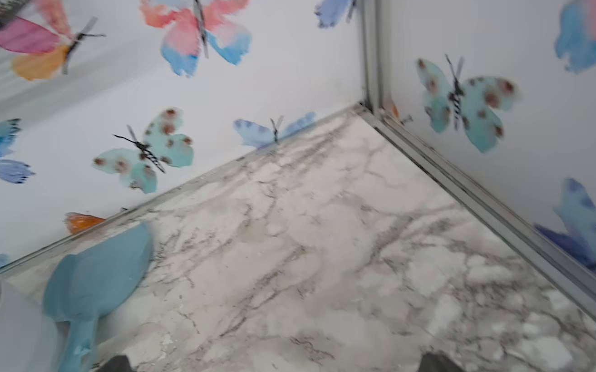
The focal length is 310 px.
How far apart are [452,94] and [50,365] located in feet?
1.704

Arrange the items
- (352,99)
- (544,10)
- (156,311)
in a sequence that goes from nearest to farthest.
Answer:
(544,10)
(156,311)
(352,99)

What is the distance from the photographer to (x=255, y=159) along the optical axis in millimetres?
481

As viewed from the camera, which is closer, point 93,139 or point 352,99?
point 93,139

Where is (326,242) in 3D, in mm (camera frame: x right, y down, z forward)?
(31, 61, 351)

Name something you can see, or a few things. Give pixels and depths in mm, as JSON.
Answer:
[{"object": "blue scoop", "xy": [96, 280], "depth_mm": 374}]

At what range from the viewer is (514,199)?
1.226 ft

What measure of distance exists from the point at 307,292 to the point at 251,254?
84 mm

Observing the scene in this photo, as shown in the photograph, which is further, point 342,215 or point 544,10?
point 342,215

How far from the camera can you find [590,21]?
248mm

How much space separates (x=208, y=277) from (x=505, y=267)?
302 millimetres

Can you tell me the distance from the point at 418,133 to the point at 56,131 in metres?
0.525

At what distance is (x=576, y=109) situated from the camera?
28.0 centimetres

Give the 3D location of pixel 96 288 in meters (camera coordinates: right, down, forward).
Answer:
(-0.258, 0.123, 0.362)

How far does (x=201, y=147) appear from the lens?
0.486 meters

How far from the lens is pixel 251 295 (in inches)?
12.70

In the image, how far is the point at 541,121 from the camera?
0.310 meters

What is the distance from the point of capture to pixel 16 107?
13.88 inches
